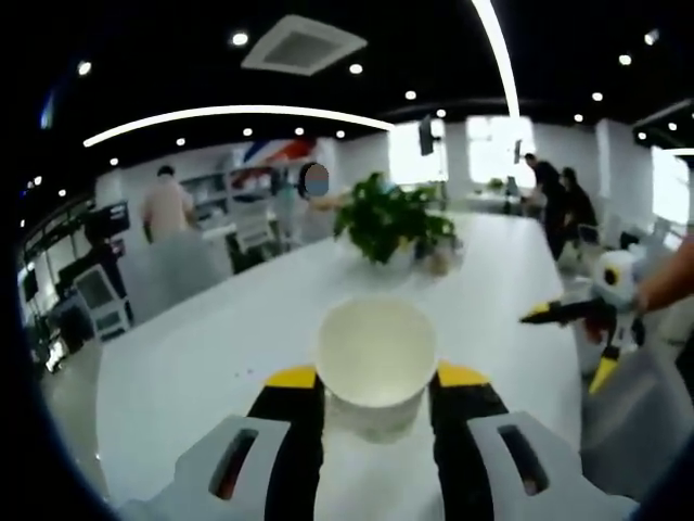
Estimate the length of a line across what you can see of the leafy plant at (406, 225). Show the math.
Actual size ≈ 37.1 cm
Edge pixels: (342, 207), (454, 239)
Size in pixels = √((454 - 342)² + (239 - 207)²) = 116 px
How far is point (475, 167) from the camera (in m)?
4.769
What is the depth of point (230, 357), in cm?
42.7
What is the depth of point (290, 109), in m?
3.156
